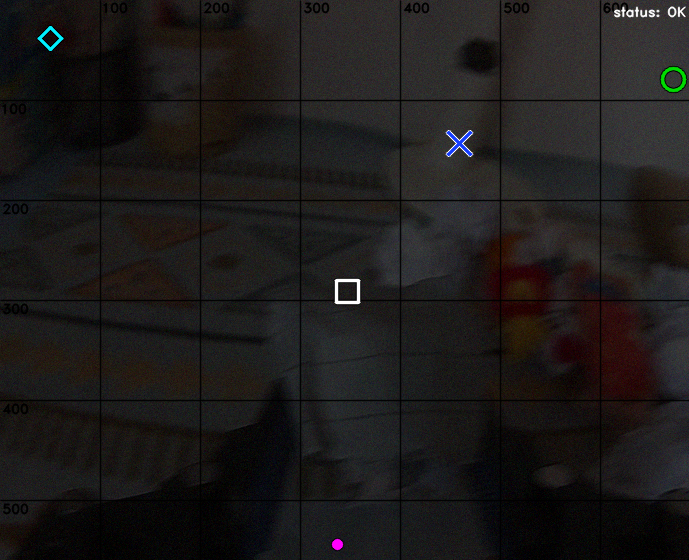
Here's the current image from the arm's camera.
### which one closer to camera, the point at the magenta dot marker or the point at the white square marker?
the point at the white square marker

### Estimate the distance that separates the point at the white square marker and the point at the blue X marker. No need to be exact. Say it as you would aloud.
thirty-three centimetres

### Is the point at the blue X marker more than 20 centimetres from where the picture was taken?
yes

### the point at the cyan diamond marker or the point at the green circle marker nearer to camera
the point at the cyan diamond marker

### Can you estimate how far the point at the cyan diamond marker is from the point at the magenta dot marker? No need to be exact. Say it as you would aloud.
forty-six centimetres

